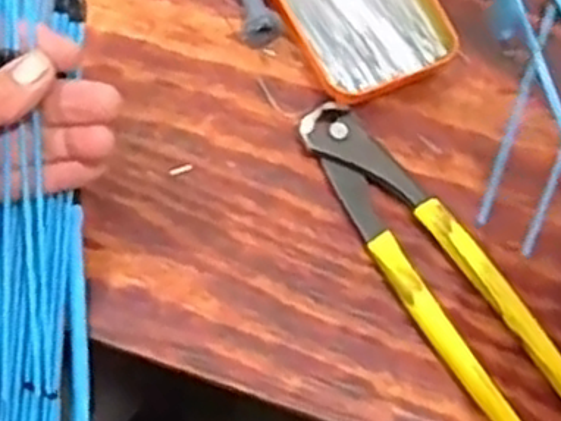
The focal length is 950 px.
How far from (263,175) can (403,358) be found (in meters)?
0.12

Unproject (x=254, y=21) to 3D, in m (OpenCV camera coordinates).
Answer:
(-0.014, -0.101, 0.508)

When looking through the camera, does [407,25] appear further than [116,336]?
Yes

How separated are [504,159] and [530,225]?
44 mm

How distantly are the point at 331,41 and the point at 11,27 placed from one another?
7.53 inches

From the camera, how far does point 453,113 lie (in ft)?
1.70

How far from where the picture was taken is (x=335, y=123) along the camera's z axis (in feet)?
1.60

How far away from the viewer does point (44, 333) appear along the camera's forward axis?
0.44m

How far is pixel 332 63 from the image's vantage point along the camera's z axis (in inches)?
20.48

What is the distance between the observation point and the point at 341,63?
0.52 m

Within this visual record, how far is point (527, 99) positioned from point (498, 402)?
16.7 centimetres

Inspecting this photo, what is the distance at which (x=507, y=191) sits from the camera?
500 millimetres

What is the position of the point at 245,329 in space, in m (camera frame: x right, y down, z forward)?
(-0.017, 0.058, 0.463)

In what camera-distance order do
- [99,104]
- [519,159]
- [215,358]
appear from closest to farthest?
[99,104] < [215,358] < [519,159]

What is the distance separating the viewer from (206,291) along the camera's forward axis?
46.9cm

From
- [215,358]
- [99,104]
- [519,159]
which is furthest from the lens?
[519,159]

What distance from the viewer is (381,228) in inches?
19.10

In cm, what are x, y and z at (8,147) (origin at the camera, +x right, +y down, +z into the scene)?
(-12.0, -2.8, 41.2)

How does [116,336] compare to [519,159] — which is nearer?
[116,336]

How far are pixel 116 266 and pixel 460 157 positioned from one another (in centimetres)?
19.0

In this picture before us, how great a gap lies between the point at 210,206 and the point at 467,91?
154mm

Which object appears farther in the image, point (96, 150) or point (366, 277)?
point (366, 277)

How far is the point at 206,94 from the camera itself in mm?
507
